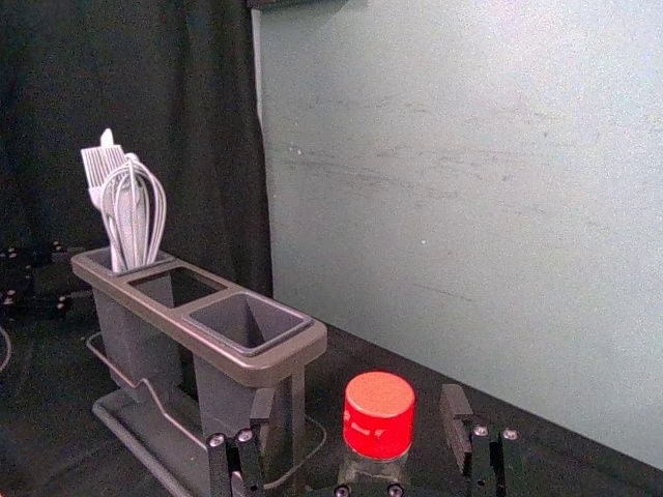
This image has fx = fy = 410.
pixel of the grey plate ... Not in view
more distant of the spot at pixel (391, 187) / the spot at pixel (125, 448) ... spot at pixel (391, 187)
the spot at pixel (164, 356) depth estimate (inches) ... 13.8
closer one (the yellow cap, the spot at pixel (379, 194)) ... Not in the image
